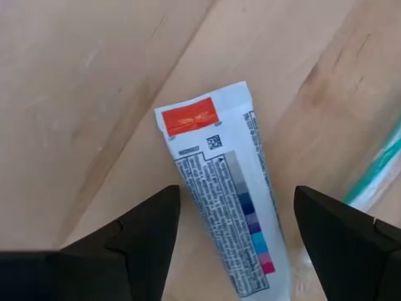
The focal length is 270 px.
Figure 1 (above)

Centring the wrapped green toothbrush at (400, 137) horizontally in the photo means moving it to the left.
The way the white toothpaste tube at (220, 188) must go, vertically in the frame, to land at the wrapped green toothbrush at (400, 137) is up.
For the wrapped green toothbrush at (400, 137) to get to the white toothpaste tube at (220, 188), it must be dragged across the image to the left.
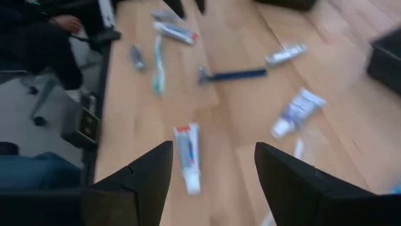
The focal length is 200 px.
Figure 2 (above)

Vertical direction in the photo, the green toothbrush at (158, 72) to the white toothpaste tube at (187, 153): down.
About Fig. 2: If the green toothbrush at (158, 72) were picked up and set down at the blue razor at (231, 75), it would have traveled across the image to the right.
